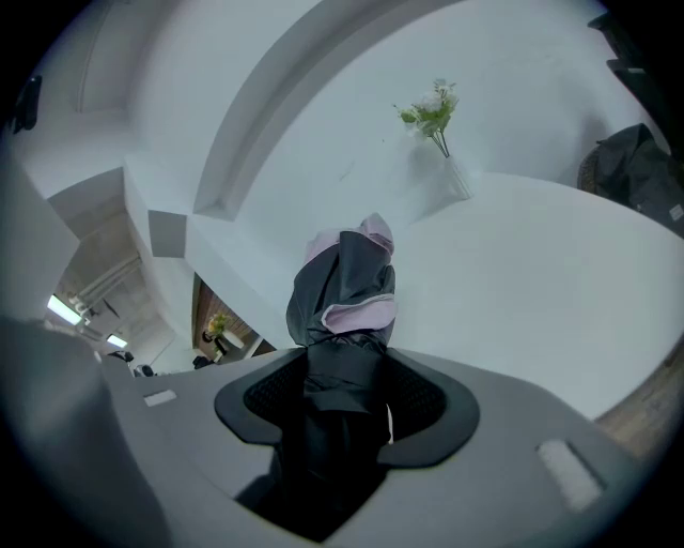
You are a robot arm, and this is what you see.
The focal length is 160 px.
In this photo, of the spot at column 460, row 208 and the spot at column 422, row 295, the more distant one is the spot at column 460, row 208.
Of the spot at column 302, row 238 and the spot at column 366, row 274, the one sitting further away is the spot at column 302, row 238.
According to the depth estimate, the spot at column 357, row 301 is 0.11m from the camera.
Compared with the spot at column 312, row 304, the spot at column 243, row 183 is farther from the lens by 0.50m.
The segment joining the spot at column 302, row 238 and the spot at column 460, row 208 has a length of 0.60m.
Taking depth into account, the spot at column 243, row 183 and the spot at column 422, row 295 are 0.82m apart.
